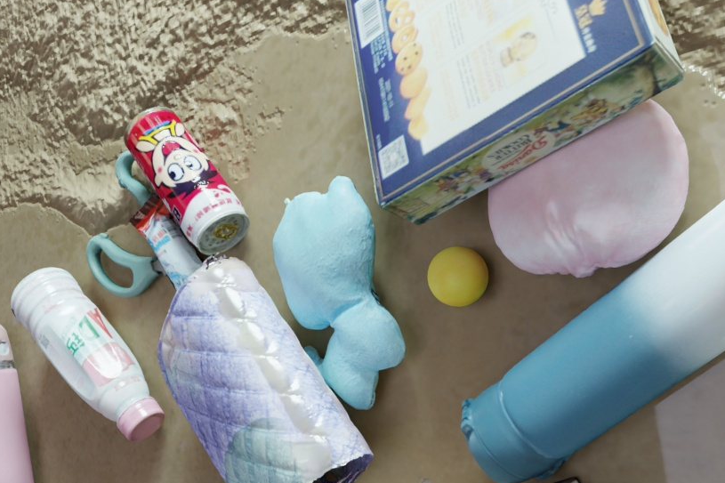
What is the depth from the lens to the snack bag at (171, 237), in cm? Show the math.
Edge pixels: (142, 206), (189, 276)
Physical span parallel to the image plane ≈ 7.3 cm
Span in pixels = √((189 − 142)² + (276 − 206)²) = 84 px
Focal length ≈ 820 px
Depth = focal length × physical span / span in pixels = 820 × 7.3 / 84 = 71.3 cm
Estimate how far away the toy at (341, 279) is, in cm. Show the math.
Edge pixels: (306, 192), (370, 408)
Physical span parallel to the image plane ≈ 16.7 cm
Span in pixels = √((370 − 306)² + (408 − 192)²) = 225 px
Depth = focal length × physical span / span in pixels = 820 × 16.7 / 225 = 60.9 cm
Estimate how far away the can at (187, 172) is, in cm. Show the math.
Edge pixels: (139, 114), (233, 247)
Physical span parallel to the image plane ≈ 13.9 cm
Span in pixels = √((233 − 139)² + (247 − 114)²) = 163 px
Depth = focal length × physical span / span in pixels = 820 × 13.9 / 163 = 69.9 cm
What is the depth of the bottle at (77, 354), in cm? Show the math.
Edge pixels: (27, 275), (152, 434)
Physical span parallel to the image plane ≈ 19.4 cm
Span in pixels = √((152 − 27)² + (434 − 275)²) = 202 px
Depth = focal length × physical span / span in pixels = 820 × 19.4 / 202 = 78.8 cm
